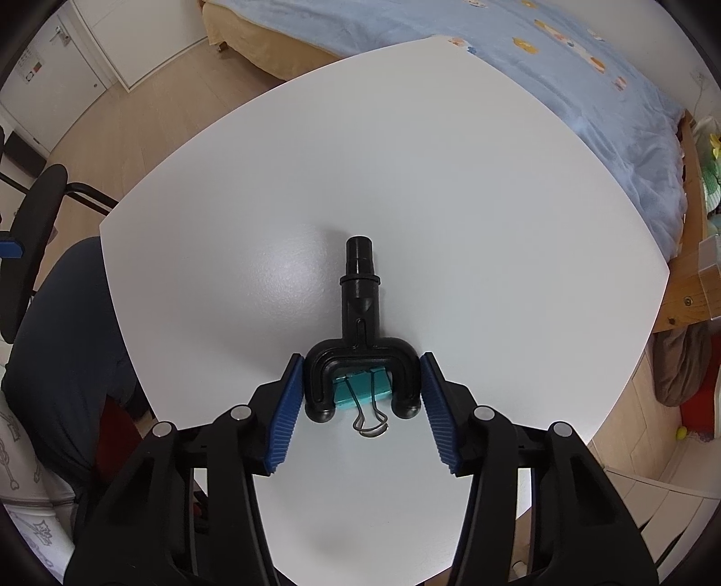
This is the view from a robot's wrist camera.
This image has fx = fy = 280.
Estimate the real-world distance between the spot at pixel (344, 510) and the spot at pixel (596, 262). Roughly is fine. 21cm
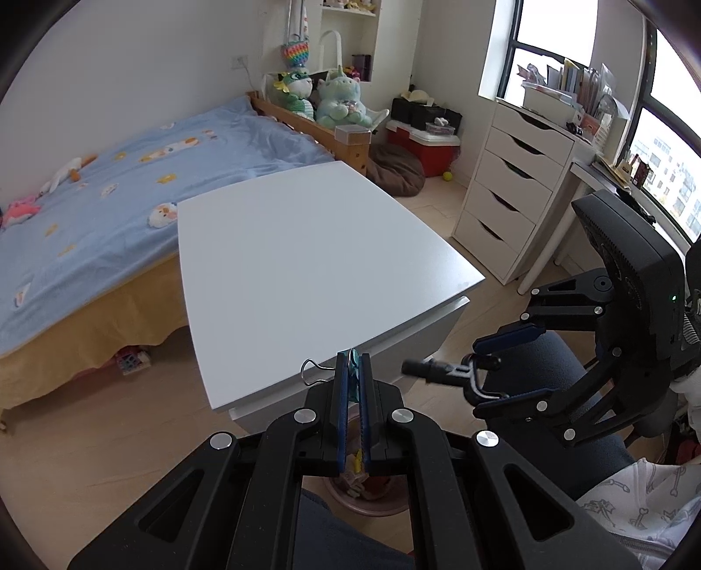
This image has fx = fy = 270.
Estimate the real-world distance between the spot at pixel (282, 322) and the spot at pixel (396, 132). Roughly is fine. 166cm
